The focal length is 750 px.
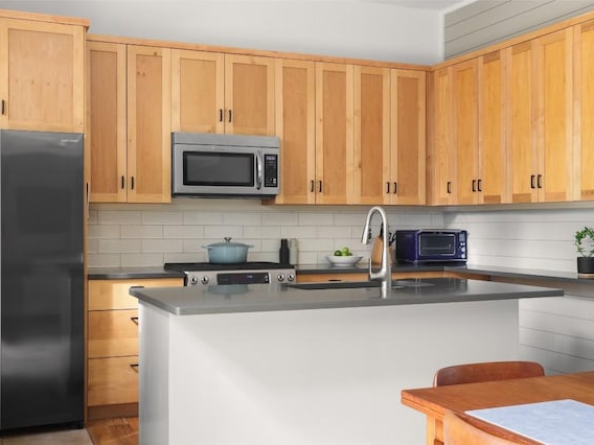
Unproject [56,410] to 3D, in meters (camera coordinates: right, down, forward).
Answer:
(-1.38, 1.08, 4.32)

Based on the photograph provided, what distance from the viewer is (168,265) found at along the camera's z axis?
516 centimetres

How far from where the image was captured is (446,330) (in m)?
3.37

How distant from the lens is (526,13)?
5.23 metres

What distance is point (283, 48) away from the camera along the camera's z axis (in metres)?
5.68

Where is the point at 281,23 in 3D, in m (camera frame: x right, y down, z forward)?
(-0.12, -1.52, 5.68)

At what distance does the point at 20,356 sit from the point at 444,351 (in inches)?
94.1

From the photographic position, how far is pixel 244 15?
5579 mm

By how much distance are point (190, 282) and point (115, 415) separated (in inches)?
36.8

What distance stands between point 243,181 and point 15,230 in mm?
1569

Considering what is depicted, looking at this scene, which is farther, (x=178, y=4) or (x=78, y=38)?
(x=178, y=4)

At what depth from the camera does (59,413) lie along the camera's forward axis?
4.33 metres

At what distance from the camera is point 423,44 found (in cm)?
614

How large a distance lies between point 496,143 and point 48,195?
2907 millimetres

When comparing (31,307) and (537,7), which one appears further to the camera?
(537,7)

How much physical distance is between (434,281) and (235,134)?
6.49 ft

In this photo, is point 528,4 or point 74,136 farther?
point 528,4

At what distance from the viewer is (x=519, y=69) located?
4.86 metres

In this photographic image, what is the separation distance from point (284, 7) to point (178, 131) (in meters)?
1.40

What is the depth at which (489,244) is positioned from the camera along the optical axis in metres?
5.68

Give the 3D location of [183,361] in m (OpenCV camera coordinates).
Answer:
(-0.43, 0.53, 2.84)
